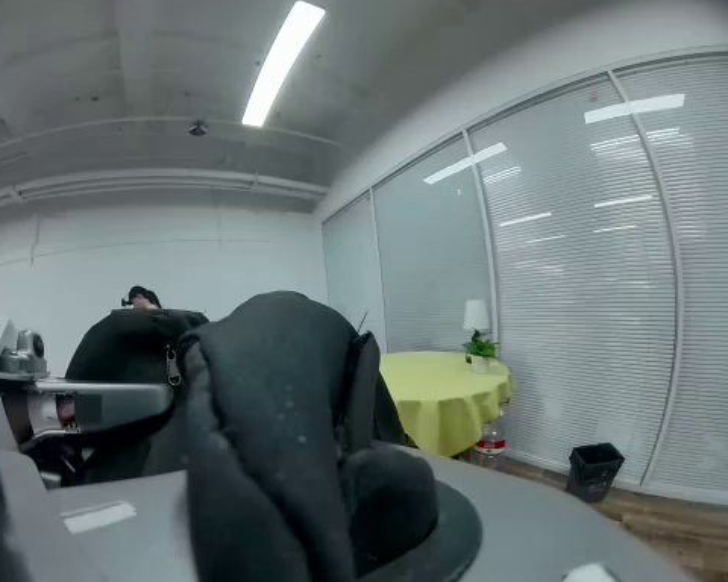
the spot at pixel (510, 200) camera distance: 138.1cm
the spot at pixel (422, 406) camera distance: 84.8cm
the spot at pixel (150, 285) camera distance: 204.2cm
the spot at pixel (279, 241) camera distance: 310.5cm
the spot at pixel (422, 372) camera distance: 126.2cm
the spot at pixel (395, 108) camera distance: 208.2cm
